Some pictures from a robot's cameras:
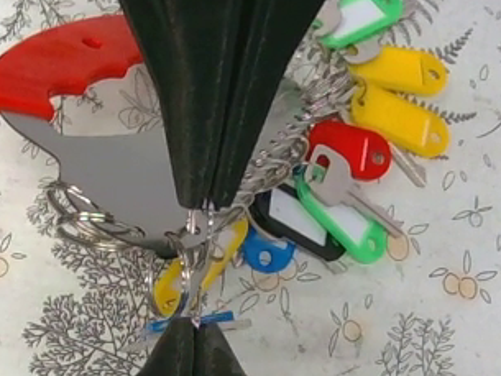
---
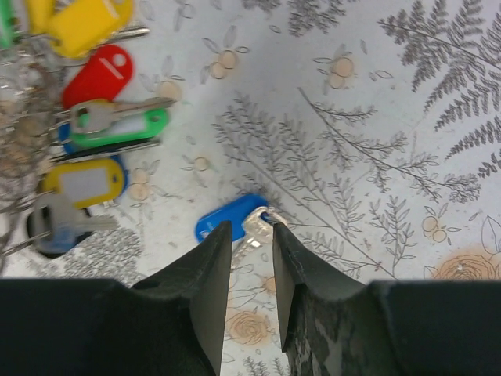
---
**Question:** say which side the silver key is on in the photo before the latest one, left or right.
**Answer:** right

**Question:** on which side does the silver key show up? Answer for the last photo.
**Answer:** left

